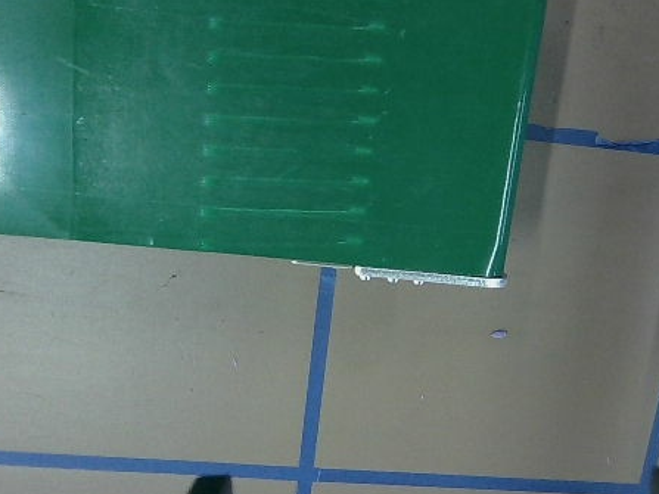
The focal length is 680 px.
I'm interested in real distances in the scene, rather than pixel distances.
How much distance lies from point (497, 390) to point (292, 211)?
20.1cm

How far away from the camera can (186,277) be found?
42.4 cm

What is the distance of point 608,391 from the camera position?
1.471ft

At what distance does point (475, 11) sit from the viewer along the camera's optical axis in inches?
12.71

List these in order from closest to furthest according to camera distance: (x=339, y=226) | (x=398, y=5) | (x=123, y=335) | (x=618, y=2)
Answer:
1. (x=398, y=5)
2. (x=339, y=226)
3. (x=618, y=2)
4. (x=123, y=335)

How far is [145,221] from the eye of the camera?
0.342 metres

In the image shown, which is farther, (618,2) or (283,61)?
(618,2)

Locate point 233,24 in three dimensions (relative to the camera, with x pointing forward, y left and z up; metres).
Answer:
(0.324, 0.045, 0.105)

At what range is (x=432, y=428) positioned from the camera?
1.485 feet

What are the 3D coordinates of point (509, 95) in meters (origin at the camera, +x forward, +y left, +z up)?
(0.333, -0.090, 0.076)

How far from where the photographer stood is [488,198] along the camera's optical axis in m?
0.345

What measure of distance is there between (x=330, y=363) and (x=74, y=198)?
187 mm

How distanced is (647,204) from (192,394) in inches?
12.32

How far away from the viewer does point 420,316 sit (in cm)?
43.3

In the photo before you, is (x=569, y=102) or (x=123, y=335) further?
(x=123, y=335)

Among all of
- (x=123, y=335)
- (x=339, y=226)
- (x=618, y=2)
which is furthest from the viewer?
(x=123, y=335)

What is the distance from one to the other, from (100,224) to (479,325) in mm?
235

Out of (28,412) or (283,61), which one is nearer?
(283,61)

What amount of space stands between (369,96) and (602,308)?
8.68 inches

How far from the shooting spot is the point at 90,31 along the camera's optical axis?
324mm

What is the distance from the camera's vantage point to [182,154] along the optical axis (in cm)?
33.6

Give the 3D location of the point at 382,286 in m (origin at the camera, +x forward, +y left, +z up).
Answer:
(0.427, -0.033, -0.025)
